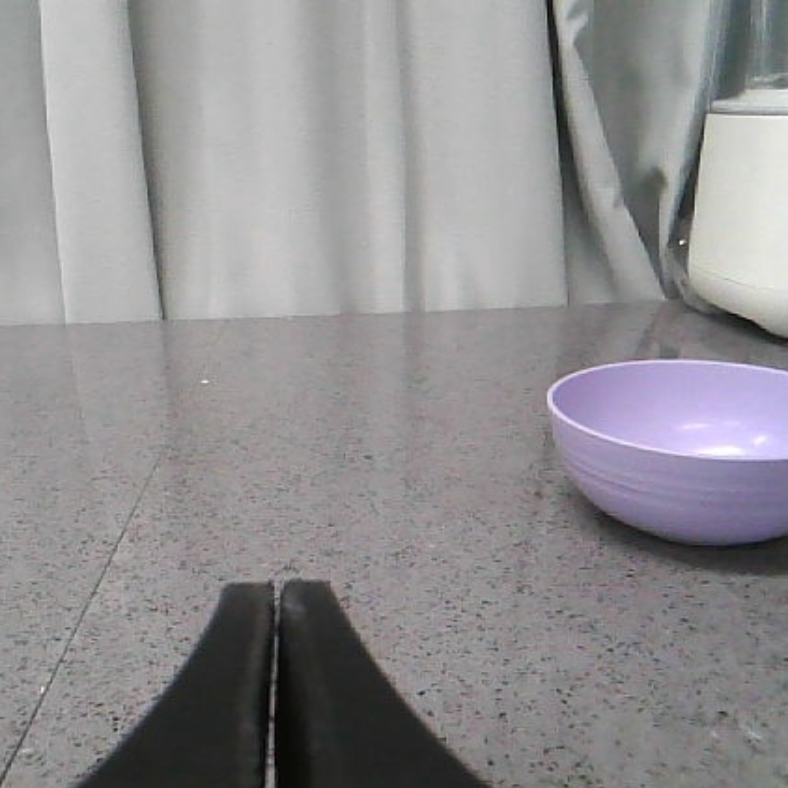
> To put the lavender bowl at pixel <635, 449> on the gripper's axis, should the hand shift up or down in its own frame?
down
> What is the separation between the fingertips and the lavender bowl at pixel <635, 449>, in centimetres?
29.8 centimetres
